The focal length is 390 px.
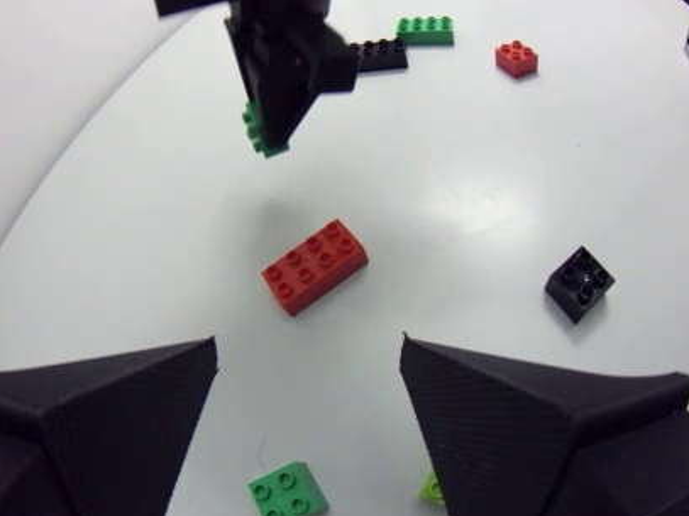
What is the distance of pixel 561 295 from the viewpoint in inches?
7.90

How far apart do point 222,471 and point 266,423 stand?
0.144 ft

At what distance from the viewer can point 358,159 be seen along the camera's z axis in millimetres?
307

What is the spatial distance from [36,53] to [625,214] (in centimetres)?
78.7

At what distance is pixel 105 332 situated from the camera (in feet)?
0.932

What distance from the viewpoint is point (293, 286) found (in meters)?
0.240

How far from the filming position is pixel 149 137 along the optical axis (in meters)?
0.424

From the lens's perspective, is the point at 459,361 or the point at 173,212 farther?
the point at 173,212

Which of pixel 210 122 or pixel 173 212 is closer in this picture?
pixel 173 212

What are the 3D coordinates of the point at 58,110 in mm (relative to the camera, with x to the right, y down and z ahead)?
(-483, -252, 488)

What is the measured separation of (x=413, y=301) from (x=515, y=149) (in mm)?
148

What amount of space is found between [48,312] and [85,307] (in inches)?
2.74

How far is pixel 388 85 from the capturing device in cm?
34.8

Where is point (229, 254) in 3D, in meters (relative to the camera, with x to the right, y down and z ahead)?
(-0.089, -0.002, 0.291)

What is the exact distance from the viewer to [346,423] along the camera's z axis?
0.680 ft

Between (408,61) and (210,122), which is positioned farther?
(210,122)

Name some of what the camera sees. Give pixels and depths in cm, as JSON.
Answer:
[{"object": "small green brick", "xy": [288, 496], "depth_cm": 17.5}, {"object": "long red brick", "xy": [315, 266], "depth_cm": 24.3}, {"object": "small black brick", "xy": [578, 283], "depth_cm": 19.4}]

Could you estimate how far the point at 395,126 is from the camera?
317 mm
